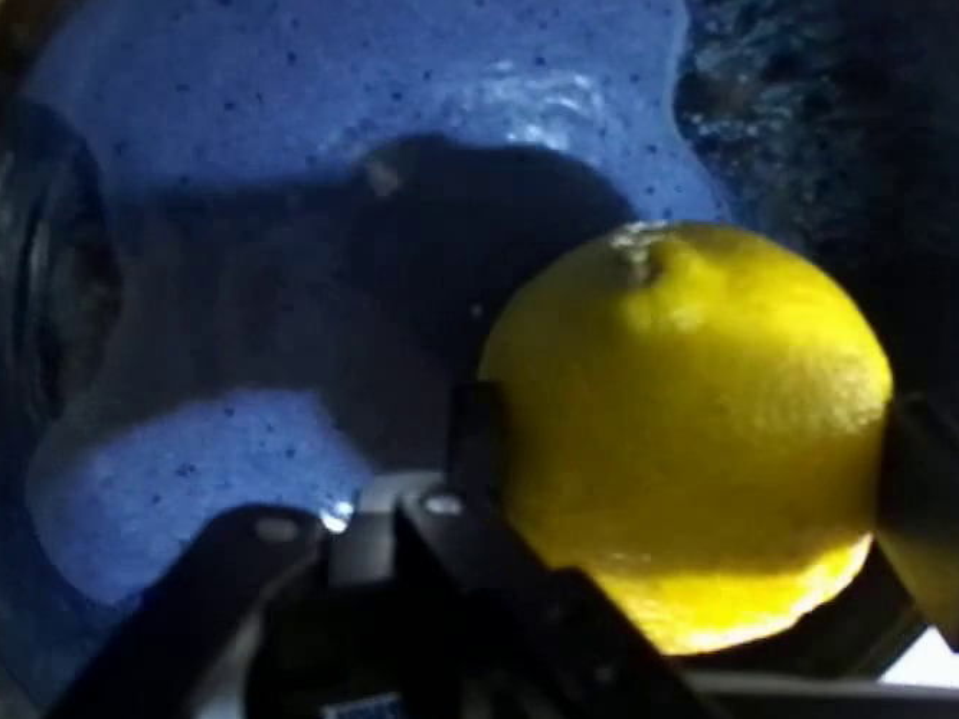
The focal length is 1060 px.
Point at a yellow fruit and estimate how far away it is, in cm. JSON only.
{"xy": [693, 337], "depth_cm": 15.2}
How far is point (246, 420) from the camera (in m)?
0.194
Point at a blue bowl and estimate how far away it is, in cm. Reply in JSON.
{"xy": [267, 20], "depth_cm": 16.0}
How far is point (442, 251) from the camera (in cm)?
19.5
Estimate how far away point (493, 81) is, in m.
0.182
